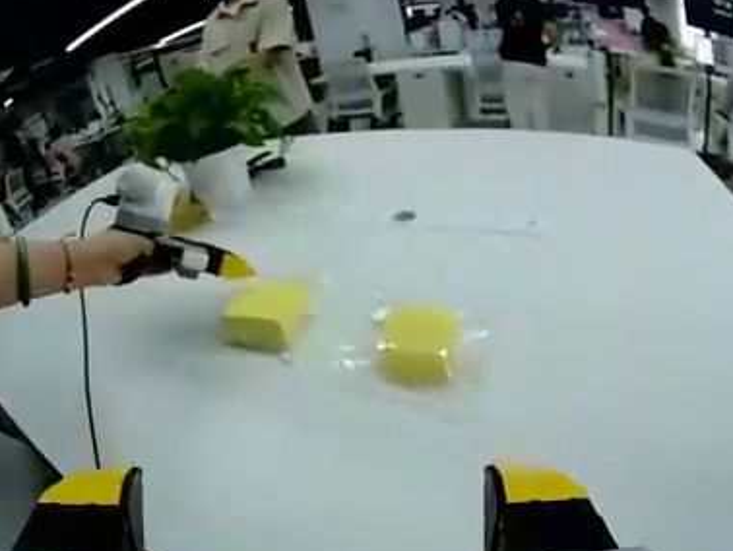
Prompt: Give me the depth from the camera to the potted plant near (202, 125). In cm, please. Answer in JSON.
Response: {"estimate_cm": 72.8}

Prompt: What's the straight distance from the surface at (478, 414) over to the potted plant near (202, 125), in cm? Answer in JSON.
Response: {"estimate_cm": 71.0}

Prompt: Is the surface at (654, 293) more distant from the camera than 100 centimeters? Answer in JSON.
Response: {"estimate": false}

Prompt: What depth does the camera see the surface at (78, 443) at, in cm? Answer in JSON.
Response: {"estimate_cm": 35.4}

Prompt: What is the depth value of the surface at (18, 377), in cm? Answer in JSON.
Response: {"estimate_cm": 46.5}

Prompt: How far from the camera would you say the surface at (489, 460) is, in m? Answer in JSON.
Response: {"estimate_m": 0.300}

